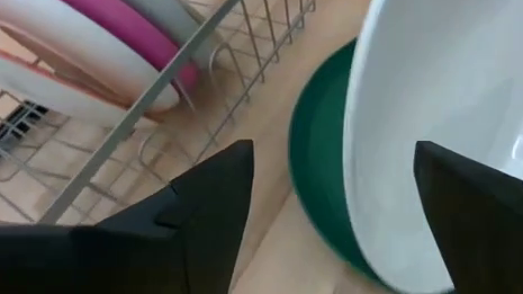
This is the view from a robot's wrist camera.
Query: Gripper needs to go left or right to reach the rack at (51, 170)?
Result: left
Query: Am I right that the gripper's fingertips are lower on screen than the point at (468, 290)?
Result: no
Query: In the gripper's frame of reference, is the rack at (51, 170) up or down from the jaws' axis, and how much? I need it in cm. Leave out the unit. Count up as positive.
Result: -15.7
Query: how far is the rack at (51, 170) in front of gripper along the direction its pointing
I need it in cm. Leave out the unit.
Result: 24.4
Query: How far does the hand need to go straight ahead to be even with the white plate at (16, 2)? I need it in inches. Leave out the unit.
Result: 6.5
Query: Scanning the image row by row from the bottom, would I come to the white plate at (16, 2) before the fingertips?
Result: no
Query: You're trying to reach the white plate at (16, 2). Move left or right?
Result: left
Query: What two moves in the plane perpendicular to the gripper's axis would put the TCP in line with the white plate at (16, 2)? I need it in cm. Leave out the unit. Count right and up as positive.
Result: (-21.2, 2.9)
